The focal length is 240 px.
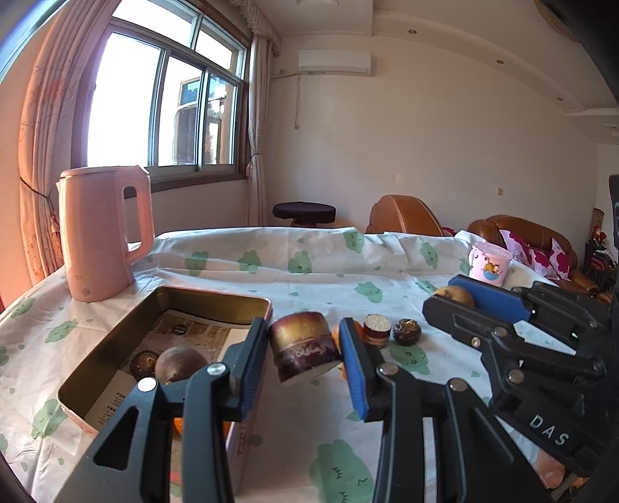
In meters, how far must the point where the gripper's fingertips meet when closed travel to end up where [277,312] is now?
0.181

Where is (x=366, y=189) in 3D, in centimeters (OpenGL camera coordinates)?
(67.7, 81.2, -237.5)

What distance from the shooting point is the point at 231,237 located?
0.436 metres

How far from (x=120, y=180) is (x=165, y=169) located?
1.245 meters

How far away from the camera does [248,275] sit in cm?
38.3

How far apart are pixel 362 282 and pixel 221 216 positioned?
1.803 m

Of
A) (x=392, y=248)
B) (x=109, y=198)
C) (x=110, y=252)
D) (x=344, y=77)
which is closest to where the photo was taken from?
(x=109, y=198)

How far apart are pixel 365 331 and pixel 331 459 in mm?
146

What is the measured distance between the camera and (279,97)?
2.165 metres

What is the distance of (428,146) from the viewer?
205.1cm

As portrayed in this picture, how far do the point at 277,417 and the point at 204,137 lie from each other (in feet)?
6.481

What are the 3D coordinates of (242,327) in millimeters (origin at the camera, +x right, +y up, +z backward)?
(-72, -74, -267)

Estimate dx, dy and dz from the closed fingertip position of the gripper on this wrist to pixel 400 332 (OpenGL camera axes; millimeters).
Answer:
(116, -45, -125)

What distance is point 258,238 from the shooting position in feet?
1.456

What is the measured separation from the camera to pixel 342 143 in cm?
225.3

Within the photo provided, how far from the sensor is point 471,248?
49.3 centimetres

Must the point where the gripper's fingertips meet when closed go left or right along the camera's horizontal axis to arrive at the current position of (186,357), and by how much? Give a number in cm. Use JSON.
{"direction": "left", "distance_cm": 9.2}

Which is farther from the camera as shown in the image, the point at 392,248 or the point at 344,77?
the point at 344,77

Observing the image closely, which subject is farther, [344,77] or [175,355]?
[344,77]

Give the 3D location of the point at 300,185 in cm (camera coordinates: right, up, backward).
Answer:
(-2.6, 87.2, -248.4)

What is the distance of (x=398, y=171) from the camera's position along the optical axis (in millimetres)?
2231

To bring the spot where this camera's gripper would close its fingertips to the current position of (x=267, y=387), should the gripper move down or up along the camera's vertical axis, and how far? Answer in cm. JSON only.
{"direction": "down", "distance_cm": 7.7}

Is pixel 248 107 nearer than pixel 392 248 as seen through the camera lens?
No

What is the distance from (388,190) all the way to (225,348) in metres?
2.485

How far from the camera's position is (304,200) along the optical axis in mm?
2532

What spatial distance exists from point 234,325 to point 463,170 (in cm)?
280.5

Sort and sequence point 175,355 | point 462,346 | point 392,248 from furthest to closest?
point 392,248 → point 462,346 → point 175,355
